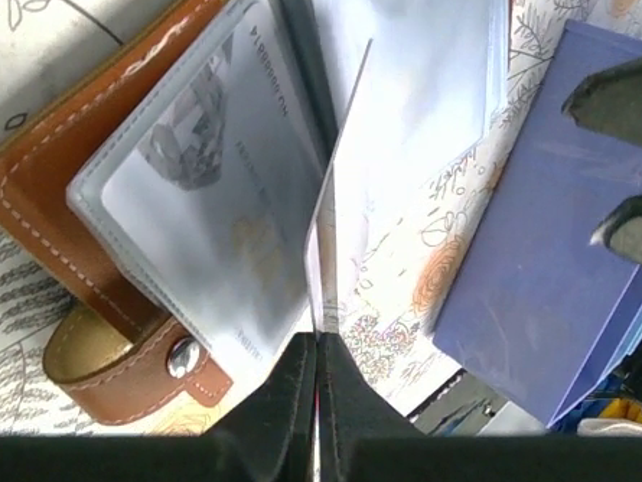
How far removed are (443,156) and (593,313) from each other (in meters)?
0.12

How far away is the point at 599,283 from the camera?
0.26 metres

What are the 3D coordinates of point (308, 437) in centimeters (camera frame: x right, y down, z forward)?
(-0.2, 2.7, 8.4)

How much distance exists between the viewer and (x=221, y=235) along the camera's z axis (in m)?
0.14

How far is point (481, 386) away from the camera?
44.6cm

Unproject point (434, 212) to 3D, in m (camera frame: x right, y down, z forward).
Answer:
(0.047, -0.011, 0.255)

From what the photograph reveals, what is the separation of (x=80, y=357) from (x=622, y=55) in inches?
9.13

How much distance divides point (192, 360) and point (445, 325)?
0.19 meters

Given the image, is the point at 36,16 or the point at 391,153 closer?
the point at 36,16

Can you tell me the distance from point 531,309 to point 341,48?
0.597 ft

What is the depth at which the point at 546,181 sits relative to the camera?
10.74 inches

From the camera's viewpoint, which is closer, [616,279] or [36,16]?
[36,16]

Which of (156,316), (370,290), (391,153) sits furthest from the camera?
(370,290)

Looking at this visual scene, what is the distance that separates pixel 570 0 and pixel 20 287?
234 millimetres

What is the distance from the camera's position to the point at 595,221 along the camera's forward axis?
0.26 m

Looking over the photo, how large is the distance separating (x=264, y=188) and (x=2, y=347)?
66 millimetres

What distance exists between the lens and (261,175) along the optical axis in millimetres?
144

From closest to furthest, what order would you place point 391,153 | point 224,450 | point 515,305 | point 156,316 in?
point 224,450 < point 156,316 < point 391,153 < point 515,305

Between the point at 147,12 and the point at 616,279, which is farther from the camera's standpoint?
the point at 616,279

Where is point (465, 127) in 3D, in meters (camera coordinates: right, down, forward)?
(0.045, -0.035, 0.194)

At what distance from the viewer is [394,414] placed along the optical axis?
9.2 cm

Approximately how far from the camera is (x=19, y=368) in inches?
5.30

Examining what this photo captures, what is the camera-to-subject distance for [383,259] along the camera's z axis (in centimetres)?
24.0
